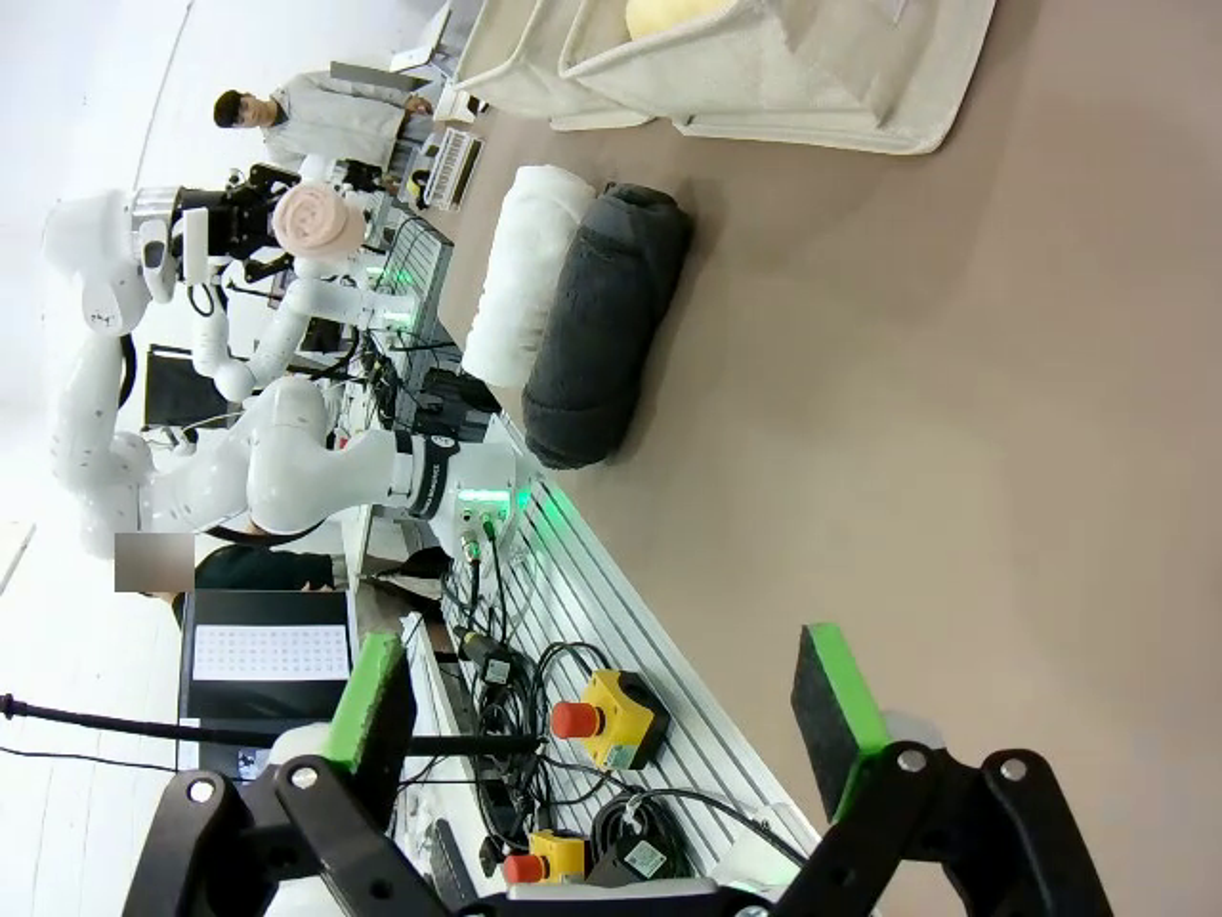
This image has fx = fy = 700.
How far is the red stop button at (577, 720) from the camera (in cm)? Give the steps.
Physical size ≈ 5.1 cm
Edge pixels: (550, 720), (604, 720)
Size in pixels = 604 − 550 = 54 px
Depth = focal length × physical size / size in pixels = 700 × 5.1 / 54 = 66.1 cm
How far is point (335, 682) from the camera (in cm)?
118.9
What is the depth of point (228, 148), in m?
3.650
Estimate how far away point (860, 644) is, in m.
0.306
